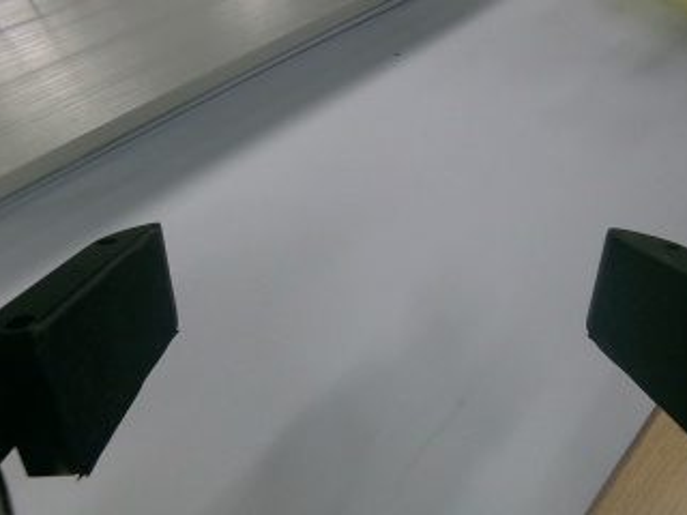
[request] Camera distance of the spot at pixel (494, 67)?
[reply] ~26.7 cm
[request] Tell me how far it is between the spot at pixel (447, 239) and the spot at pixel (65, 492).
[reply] ~15.7 cm
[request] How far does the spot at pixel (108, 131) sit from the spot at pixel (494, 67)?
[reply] ~20.9 cm
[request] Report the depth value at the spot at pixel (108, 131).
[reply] ~21.6 cm
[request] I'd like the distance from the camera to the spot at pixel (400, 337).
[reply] ~16.7 cm
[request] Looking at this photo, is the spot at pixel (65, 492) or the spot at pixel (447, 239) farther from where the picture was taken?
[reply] The spot at pixel (447, 239)
